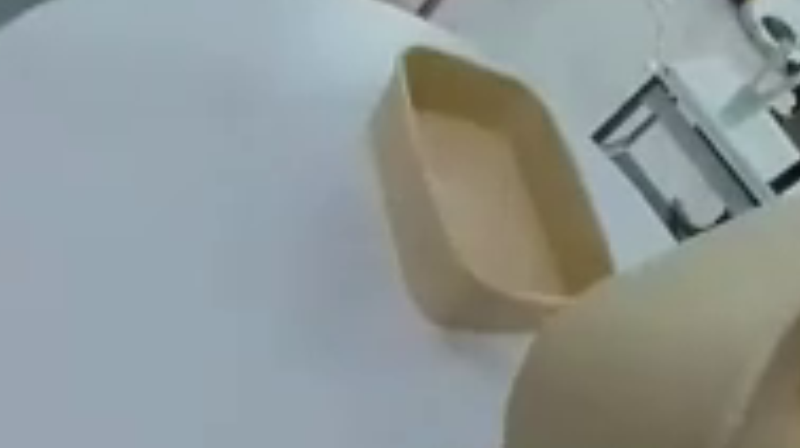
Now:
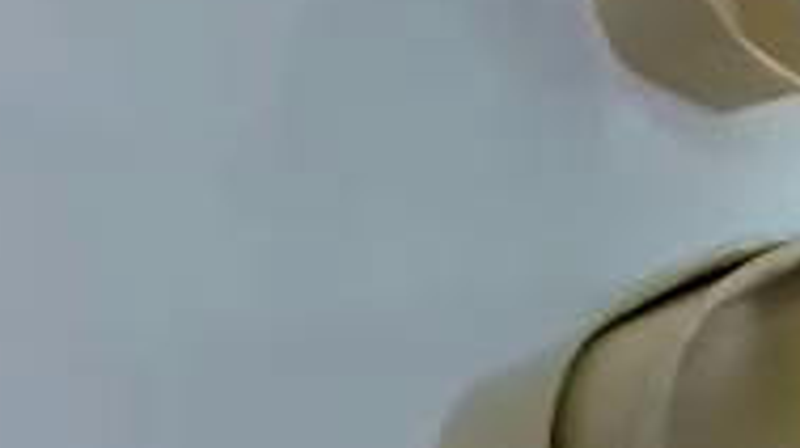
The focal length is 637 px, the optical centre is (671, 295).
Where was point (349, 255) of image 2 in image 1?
out of view
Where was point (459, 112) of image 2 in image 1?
[301, 404]
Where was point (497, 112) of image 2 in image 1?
[332, 395]
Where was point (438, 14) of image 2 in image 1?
[274, 334]
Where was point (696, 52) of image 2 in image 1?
[485, 301]
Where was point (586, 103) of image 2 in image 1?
[407, 363]
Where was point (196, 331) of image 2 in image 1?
out of view
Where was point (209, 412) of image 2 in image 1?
out of view
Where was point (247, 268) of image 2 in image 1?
out of view
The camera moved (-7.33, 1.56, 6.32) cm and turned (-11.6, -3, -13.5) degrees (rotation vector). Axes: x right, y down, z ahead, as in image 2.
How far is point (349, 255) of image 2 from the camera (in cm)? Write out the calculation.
In image 1: out of view, so can't triangulate
Depth ≈ 14.2 cm
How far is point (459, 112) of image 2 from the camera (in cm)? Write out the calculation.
In image 1: (301, 404)
Lens distortion: too large to triangulate
Depth ≈ 17.7 cm
